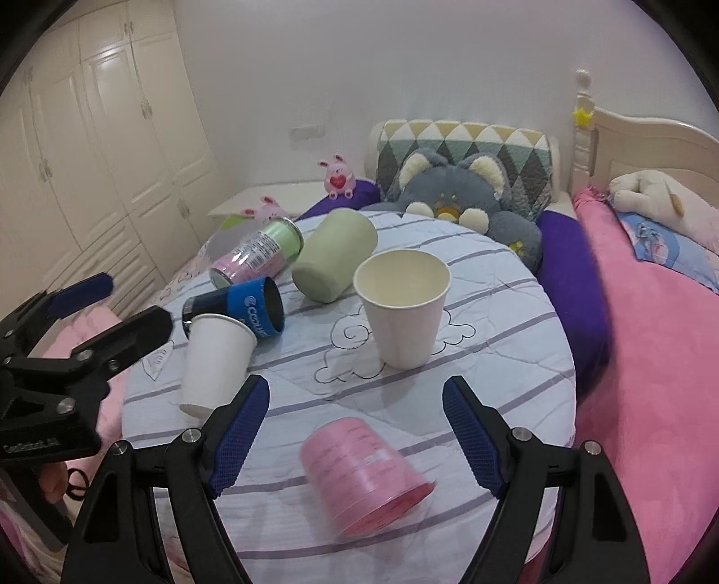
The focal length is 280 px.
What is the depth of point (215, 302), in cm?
26.0
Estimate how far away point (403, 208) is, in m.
0.854
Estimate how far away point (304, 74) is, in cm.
95.0
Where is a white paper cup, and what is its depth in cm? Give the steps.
Location: (403, 286)
Edge pixels: (391, 250), (430, 355)
Size in pixels = sqrt((430 - 391)^2 + (355 - 250)^2) = 112 px
Real size: about 9.3 cm
Depth = focal length * real size / size in pixels = 280 * 9.3 / 112 = 23.2 cm
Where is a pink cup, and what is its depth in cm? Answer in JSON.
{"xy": [365, 483], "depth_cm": 12.3}
